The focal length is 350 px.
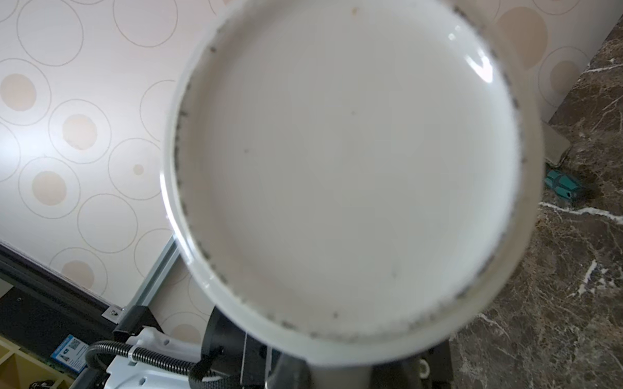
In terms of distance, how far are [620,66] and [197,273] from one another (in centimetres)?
63.4

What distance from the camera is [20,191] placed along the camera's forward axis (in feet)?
2.134

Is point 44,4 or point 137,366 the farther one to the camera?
point 44,4

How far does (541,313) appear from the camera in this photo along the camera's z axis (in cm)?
39.9

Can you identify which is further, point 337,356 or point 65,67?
point 65,67

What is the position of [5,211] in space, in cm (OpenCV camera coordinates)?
(-53.0, 2.2, 65.9)

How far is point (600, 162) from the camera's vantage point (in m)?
0.413

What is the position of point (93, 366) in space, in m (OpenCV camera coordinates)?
(-0.201, 0.146, 0.362)

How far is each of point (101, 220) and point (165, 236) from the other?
113 mm

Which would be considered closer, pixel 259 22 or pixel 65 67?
pixel 259 22

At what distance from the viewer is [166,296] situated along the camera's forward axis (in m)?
0.690

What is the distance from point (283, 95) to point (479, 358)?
1.624 ft

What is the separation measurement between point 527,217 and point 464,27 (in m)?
0.035

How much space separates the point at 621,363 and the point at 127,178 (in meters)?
0.707

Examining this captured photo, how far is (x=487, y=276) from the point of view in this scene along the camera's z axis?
6.2cm

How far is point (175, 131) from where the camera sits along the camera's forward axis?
0.071 metres

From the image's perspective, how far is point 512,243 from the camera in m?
0.061

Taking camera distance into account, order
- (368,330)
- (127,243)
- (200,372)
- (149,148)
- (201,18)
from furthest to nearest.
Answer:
(127,243) → (149,148) → (201,18) → (200,372) → (368,330)

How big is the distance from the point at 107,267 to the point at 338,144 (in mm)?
732

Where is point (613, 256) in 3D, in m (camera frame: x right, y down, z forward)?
(0.320, 0.061, 0.348)

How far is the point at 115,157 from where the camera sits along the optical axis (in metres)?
0.632

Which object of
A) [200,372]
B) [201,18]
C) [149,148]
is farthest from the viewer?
[149,148]

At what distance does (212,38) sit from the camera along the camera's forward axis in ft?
0.224
